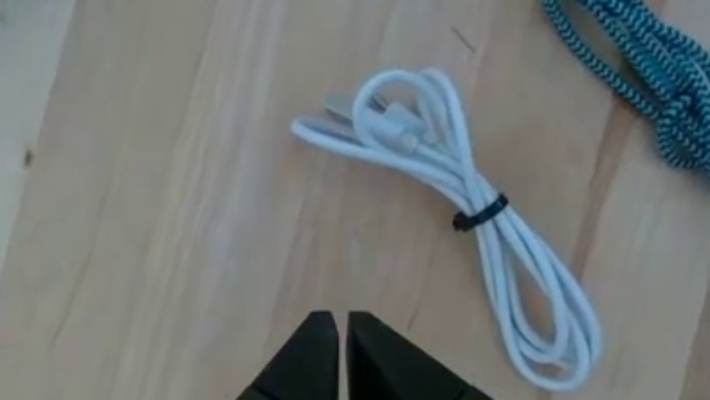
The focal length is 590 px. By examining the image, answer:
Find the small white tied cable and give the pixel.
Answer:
(469, 215)

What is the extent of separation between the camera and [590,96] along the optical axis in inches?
8.38

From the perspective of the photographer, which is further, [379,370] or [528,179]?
[528,179]

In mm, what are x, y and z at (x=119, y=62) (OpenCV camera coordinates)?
(-81, -48, 195)

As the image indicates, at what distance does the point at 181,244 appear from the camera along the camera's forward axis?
7.59 inches

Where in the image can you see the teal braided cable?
[694, 127]

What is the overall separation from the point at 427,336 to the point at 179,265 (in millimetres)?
88

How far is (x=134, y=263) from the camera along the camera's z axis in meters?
0.19

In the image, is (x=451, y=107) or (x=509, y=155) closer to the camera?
(x=451, y=107)

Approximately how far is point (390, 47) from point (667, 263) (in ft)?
0.40

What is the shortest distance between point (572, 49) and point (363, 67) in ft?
0.24

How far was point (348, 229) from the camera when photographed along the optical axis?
200 millimetres

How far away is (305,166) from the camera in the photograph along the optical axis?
20.0 cm

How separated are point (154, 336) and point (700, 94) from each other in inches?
7.60

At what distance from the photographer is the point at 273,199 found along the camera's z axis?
7.78 inches

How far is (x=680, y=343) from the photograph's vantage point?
0.689 ft

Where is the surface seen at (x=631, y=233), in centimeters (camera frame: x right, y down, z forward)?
(9.3, 1.2, 21.1)

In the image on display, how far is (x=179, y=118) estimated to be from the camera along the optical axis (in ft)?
0.64

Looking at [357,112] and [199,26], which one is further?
[199,26]
